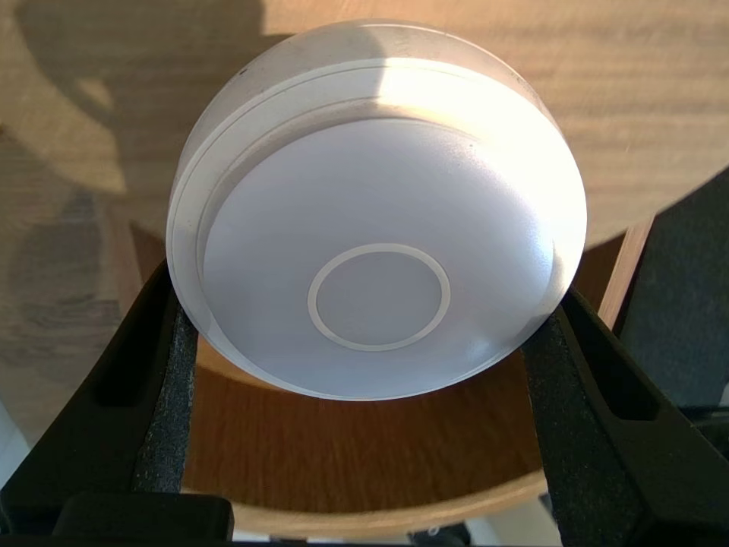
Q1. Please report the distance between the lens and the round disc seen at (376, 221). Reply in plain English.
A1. The round disc seen at (376, 221) appears at a camera distance of 8.2 centimeters.

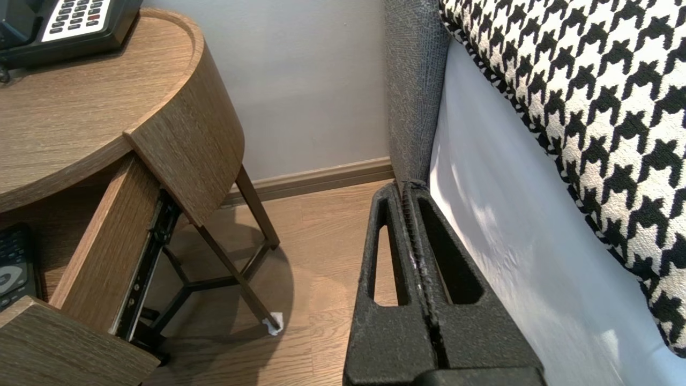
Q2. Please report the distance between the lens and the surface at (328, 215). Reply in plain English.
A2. The surface at (328, 215) appears at a camera distance of 105.4 centimeters.

